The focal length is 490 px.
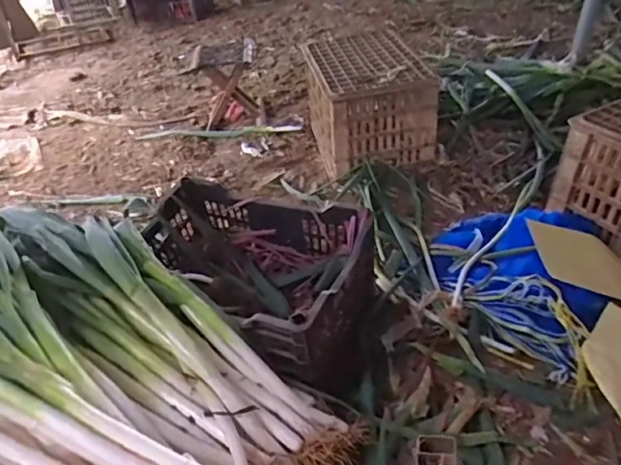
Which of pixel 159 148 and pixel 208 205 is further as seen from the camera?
pixel 159 148

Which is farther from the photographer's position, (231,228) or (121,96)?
(121,96)

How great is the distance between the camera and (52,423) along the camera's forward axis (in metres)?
0.622

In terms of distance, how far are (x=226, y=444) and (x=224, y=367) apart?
4.64 inches

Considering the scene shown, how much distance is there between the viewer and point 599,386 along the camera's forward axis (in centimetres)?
87.9

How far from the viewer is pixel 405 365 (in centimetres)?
96.2

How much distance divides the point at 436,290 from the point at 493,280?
0.129 m

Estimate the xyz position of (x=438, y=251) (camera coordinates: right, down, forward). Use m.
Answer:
(0.321, 0.048, 1.220)

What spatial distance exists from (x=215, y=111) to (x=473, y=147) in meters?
1.027

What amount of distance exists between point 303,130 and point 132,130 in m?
0.748

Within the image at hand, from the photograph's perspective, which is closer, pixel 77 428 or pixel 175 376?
pixel 77 428

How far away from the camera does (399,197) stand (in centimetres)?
135.4

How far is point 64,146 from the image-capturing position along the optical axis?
76.66 inches

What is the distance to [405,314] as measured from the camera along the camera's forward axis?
3.535 ft

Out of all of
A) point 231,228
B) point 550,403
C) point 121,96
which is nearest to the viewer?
point 550,403

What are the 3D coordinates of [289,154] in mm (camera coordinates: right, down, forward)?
(-72, -271, 1681)

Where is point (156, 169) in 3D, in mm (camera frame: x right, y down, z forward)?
(-534, -218, 1689)

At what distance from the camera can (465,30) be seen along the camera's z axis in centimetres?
235.7

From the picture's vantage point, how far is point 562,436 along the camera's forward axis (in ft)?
2.852

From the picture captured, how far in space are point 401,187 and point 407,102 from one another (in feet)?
0.808

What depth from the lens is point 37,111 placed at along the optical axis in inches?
86.27

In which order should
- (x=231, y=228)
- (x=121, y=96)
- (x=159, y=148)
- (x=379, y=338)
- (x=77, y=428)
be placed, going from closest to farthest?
(x=77, y=428), (x=379, y=338), (x=231, y=228), (x=159, y=148), (x=121, y=96)

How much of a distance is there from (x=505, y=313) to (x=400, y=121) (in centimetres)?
66.8
